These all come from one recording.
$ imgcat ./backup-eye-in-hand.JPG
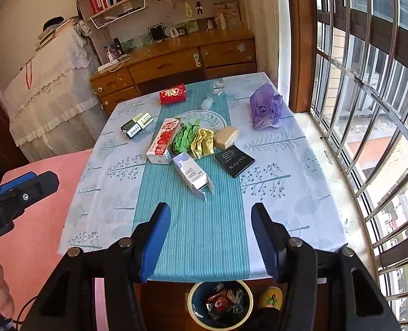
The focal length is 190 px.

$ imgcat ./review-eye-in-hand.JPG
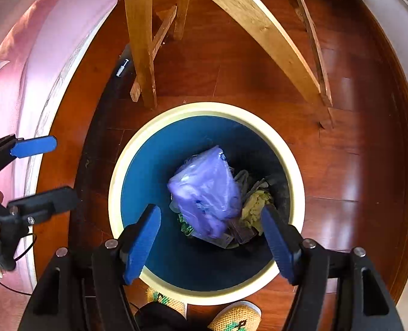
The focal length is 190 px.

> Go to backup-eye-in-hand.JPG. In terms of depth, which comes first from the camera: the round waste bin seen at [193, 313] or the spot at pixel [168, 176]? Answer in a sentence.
Between the spot at pixel [168, 176] and the round waste bin seen at [193, 313], the nearer to the camera turns out to be the spot at pixel [168, 176].
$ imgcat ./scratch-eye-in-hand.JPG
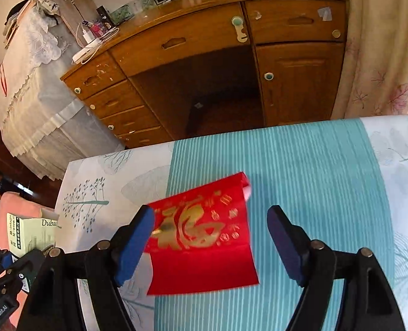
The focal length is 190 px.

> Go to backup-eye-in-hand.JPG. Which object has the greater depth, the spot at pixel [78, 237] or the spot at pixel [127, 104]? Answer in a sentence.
Of the spot at pixel [78, 237] and the spot at pixel [127, 104], the one with the larger depth is the spot at pixel [127, 104].
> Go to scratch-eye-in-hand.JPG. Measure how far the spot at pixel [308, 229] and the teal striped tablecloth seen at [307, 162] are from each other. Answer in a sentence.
The spot at pixel [308, 229] and the teal striped tablecloth seen at [307, 162] are 6.3 cm apart.
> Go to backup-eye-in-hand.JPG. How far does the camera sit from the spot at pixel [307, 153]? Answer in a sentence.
The range from the camera to the spot at pixel [307, 153] is 37.4 cm.
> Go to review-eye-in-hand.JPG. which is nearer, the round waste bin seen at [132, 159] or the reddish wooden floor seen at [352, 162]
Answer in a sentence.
Between the reddish wooden floor seen at [352, 162] and the round waste bin seen at [132, 159], the nearer to the camera turns out to be the round waste bin.
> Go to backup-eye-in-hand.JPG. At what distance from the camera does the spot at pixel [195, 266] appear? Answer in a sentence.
The photo places the spot at pixel [195, 266] at a depth of 28.4 cm.
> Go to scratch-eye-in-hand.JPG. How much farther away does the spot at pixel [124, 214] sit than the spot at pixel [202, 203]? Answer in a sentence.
The front-to-back separation from the spot at pixel [202, 203] back to the spot at pixel [124, 214] is 7.2 cm.
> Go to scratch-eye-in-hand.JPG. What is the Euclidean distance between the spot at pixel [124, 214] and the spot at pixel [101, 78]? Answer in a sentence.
The distance of the spot at pixel [124, 214] from the spot at pixel [101, 78] is about 70.7 cm.
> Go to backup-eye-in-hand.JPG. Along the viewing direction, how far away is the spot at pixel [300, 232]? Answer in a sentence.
The distance between the camera and the spot at pixel [300, 232] comes out to 27.8 cm.
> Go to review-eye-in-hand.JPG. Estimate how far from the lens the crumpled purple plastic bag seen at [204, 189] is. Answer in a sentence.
The crumpled purple plastic bag seen at [204, 189] has a depth from the camera of 31.8 cm.
